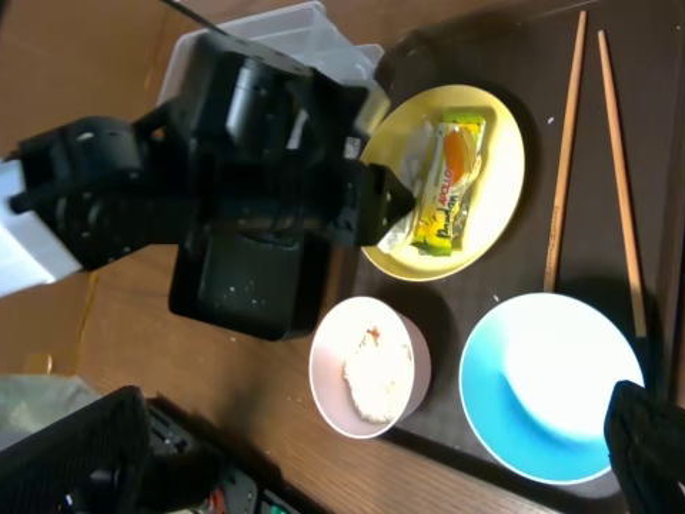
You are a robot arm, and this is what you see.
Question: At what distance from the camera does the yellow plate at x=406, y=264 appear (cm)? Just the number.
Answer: 44.0

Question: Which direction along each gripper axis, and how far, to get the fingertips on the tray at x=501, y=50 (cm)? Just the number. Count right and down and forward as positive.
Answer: [11.9, -6.6, 39.0]

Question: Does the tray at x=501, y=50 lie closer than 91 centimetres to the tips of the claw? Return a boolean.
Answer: True

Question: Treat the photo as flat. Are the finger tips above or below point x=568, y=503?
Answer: Above

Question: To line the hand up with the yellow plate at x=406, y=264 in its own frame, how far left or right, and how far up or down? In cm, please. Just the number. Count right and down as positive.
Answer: [3.4, 12.0]

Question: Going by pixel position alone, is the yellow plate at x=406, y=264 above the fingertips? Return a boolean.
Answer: True

